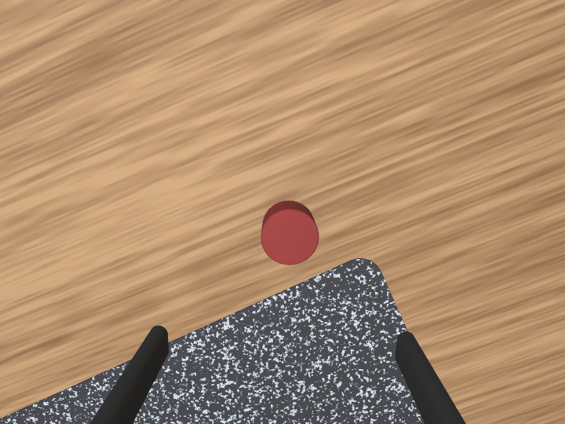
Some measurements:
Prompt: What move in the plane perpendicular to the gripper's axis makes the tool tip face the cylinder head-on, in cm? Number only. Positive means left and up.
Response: [-0.3, +0.8]

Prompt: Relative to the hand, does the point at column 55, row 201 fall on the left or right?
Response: left

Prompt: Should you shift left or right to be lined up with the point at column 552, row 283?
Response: right

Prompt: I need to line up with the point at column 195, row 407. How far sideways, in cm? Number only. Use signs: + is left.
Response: +5.7

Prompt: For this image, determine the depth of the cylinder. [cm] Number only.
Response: 18.5

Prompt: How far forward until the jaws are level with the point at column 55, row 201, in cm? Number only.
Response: 10.3

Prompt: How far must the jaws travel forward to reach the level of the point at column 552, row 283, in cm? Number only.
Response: 11.1

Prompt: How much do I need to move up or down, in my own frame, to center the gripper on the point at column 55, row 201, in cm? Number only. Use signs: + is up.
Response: +2.0

